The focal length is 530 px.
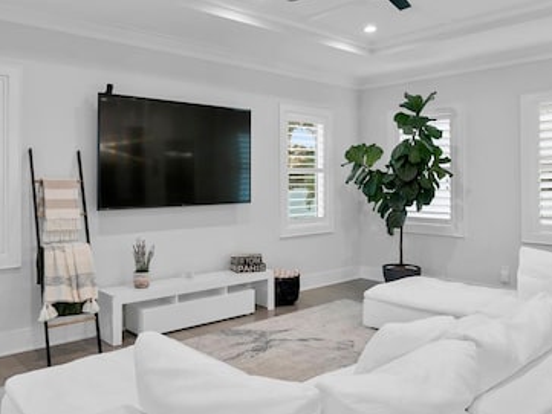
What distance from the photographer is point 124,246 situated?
4606mm

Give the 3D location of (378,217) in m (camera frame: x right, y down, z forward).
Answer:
(1.28, 0.12, 6.78)

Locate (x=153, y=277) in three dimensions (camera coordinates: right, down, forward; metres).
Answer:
(-1.13, 0.64, 4.83)

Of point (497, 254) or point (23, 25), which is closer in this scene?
point (23, 25)

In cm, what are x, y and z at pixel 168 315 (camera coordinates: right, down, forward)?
(-92, 92, 450)

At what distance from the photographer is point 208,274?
205 inches

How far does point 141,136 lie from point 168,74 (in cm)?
72

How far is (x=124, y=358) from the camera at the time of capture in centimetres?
266

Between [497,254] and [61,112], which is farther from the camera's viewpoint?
[497,254]

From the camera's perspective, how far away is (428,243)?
636 centimetres

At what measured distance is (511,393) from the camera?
5.91ft

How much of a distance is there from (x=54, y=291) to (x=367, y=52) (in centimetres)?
391

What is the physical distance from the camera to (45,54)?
4027 millimetres

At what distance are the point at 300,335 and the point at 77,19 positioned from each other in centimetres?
319

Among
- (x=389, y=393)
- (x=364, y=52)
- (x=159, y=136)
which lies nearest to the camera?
(x=389, y=393)

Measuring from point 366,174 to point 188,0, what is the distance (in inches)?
118

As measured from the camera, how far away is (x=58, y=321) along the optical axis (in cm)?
389

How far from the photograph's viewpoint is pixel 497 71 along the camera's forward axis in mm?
5701

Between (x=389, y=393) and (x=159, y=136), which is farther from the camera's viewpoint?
(x=159, y=136)

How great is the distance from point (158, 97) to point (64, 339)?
88.8 inches

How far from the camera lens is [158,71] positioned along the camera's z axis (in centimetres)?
477

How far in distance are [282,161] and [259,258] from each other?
122cm

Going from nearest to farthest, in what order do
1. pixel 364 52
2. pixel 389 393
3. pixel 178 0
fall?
1. pixel 389 393
2. pixel 178 0
3. pixel 364 52
